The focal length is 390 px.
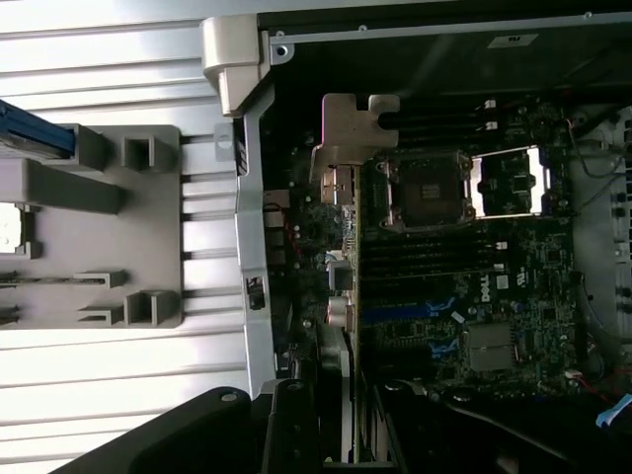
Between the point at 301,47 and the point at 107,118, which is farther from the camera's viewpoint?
the point at 107,118

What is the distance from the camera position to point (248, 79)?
0.766 ft

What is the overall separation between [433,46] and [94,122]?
338 millimetres

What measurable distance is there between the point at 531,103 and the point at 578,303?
0.683ft

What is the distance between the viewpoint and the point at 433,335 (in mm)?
386

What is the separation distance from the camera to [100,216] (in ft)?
1.294

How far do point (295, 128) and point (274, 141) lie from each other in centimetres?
2.8

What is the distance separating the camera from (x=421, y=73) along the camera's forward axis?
32.2 cm

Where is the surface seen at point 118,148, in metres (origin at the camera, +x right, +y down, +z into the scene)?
(-0.200, -0.095, 0.394)

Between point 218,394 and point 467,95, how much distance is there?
37.2cm

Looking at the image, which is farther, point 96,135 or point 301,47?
point 96,135

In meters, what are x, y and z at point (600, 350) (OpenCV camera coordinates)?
(0.291, 0.110, 0.391)

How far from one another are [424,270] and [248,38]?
0.258 meters

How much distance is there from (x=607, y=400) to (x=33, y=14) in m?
0.700

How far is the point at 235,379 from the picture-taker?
1.317ft

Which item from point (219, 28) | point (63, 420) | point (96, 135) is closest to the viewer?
point (219, 28)

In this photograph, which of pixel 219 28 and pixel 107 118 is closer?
pixel 219 28

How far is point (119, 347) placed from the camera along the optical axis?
0.403 metres

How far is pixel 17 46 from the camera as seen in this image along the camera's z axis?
39.7 centimetres

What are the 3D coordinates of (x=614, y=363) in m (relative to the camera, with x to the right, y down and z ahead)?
(0.304, 0.124, 0.389)

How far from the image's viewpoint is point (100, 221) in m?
0.394

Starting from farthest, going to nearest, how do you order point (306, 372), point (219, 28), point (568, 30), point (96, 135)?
1. point (96, 135)
2. point (568, 30)
3. point (219, 28)
4. point (306, 372)

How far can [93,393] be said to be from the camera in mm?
403
